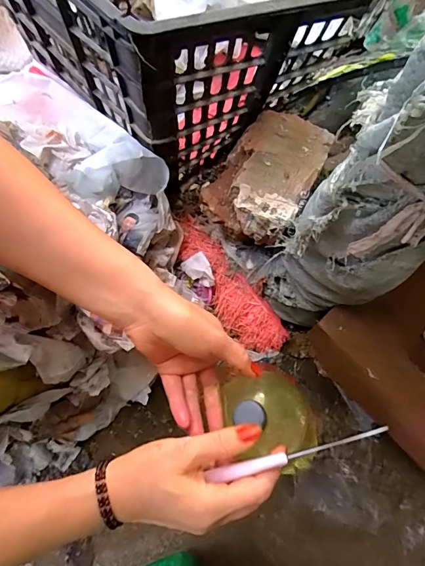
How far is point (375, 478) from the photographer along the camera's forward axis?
604 mm

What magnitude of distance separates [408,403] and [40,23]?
2.351 feet

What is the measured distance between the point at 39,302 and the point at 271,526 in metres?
0.475

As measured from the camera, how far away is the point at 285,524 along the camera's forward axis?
581 mm

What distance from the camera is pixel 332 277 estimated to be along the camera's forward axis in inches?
17.60

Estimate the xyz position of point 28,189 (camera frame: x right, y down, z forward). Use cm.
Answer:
(-15.1, -7.7, 31.3)

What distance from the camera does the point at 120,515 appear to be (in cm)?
30.7

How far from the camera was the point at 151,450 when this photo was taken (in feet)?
1.046

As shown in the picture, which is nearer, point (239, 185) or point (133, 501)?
point (133, 501)

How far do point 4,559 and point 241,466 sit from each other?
0.624 ft

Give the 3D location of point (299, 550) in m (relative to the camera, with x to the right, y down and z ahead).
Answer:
(0.131, 0.405, 0.577)

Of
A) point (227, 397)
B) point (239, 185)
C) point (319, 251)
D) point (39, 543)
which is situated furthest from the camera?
point (239, 185)

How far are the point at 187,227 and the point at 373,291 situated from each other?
13.78 inches

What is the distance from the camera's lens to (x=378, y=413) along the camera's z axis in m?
0.508

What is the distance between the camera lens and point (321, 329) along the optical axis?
1.672 feet

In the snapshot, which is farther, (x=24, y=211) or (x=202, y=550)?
(x=202, y=550)

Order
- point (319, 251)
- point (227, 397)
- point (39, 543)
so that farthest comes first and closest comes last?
point (319, 251)
point (227, 397)
point (39, 543)

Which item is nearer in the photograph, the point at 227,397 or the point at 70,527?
the point at 70,527

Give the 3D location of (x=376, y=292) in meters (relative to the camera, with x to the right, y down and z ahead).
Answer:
(0.173, 0.010, 0.403)

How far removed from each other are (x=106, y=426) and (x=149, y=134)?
1.471 ft

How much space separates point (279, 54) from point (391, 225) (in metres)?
0.296

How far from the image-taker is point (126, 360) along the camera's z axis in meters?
0.603

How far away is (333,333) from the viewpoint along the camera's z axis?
1.664 feet
